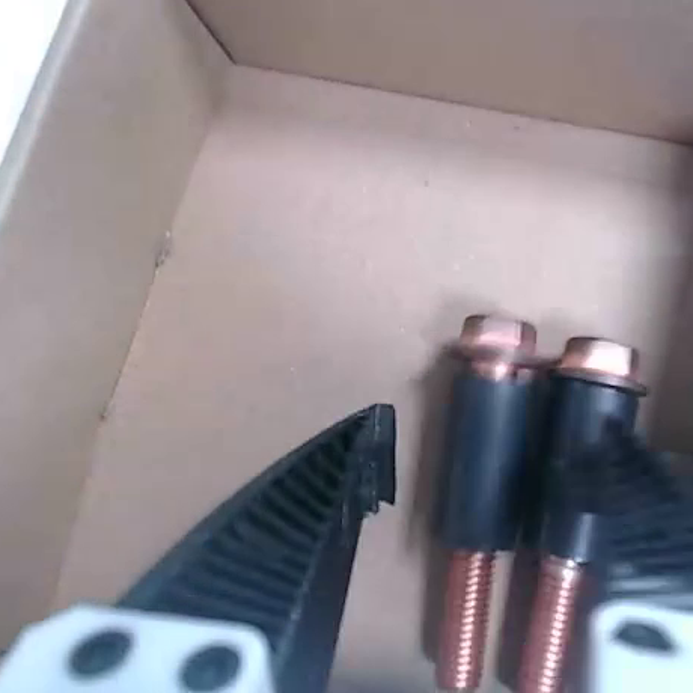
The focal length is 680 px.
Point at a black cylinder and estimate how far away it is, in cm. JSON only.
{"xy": [487, 418], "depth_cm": 14.9}
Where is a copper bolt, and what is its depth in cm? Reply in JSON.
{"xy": [470, 568], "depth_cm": 14.7}
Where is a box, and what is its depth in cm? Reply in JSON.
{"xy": [273, 174], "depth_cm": 18.3}
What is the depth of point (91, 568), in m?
0.168
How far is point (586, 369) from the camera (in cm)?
14.7
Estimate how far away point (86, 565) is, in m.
0.169
